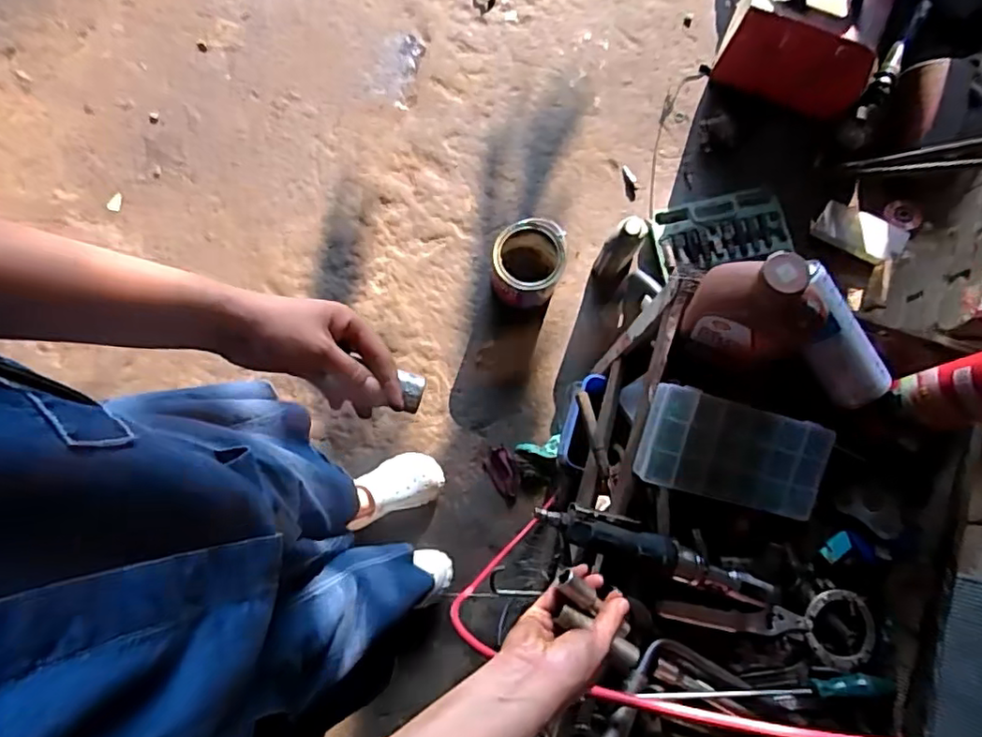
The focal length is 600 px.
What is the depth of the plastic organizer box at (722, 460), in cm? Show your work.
Endpoints: (643, 428), (821, 481)
Actual size ≈ 20.0 cm
Size in pixels = √((821 − 643)² + (481 − 428)²) = 186 px
Depth = focal length × actual size ÷ size in pixels = 600 × 20.0 ÷ 186 = 64.5 cm
